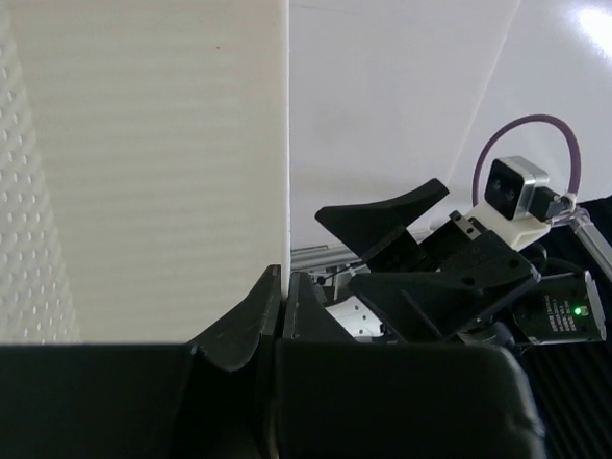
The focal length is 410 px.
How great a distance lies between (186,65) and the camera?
0.596ft

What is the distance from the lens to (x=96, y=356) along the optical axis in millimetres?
33

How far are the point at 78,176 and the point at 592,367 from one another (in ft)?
9.385

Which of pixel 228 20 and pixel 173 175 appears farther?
pixel 173 175

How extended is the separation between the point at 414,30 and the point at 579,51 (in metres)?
0.305

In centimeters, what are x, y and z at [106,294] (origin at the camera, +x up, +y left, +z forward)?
(-3.4, 10.6, 21.5)

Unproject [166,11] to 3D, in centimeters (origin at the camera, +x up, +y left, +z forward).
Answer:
(9.3, 6.0, 17.2)

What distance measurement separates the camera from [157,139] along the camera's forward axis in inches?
7.52

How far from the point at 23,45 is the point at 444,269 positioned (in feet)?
1.002

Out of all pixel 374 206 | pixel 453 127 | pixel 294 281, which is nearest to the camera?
pixel 294 281

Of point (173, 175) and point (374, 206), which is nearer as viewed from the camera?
point (173, 175)

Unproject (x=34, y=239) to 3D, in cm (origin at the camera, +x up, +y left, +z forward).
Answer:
(-0.5, 13.1, 19.5)

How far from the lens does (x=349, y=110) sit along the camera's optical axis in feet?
2.051

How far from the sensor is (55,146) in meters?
0.187

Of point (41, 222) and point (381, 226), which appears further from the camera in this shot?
point (381, 226)

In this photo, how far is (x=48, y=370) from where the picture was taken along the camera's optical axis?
32mm

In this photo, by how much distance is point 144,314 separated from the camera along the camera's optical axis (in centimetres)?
22.1

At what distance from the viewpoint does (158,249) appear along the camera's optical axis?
0.688ft

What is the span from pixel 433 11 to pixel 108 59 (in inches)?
19.21

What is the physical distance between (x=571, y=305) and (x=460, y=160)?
48.2 cm

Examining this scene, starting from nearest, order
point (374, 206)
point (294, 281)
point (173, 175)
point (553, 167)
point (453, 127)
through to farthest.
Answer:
1. point (294, 281)
2. point (173, 175)
3. point (374, 206)
4. point (453, 127)
5. point (553, 167)

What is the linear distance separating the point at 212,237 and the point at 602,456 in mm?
2870

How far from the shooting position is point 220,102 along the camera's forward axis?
18.9cm
